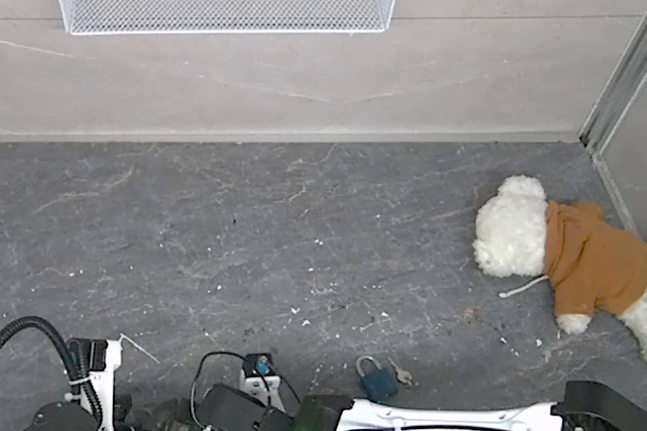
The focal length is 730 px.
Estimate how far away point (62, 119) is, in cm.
124.9
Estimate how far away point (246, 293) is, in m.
1.043
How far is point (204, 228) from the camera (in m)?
1.116
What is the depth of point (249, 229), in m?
1.117
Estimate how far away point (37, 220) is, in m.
1.128
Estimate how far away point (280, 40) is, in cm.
111.9
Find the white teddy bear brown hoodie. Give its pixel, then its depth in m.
(591, 264), 0.978 m
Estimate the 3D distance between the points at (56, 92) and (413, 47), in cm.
57.3
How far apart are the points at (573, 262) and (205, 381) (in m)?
0.519
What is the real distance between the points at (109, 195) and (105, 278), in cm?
15.9
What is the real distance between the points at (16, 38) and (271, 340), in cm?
59.1
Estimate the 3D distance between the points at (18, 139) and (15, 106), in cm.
5.8
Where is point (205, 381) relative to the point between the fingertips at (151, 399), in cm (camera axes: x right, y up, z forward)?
5.8, -1.5, 14.4
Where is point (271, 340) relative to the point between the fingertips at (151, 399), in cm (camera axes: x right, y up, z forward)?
14.8, 3.2, 17.9
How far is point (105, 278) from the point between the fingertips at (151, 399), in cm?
28.3
